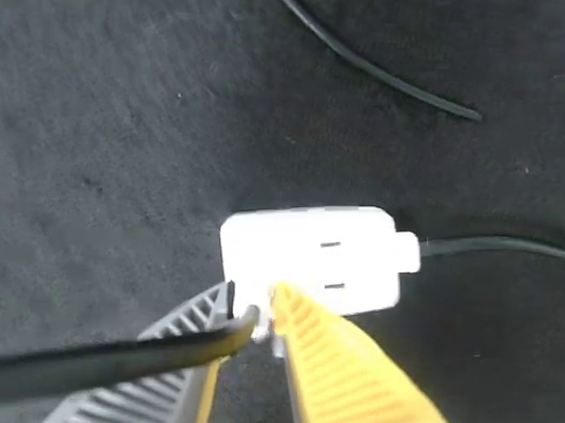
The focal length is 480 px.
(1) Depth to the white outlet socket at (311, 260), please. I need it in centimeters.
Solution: 13.2
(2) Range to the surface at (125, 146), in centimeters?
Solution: 12.9
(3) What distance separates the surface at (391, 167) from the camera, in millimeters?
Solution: 134
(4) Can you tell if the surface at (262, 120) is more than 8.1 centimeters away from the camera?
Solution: Yes
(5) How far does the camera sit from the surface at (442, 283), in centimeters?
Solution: 14.6
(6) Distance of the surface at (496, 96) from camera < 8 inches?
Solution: Yes
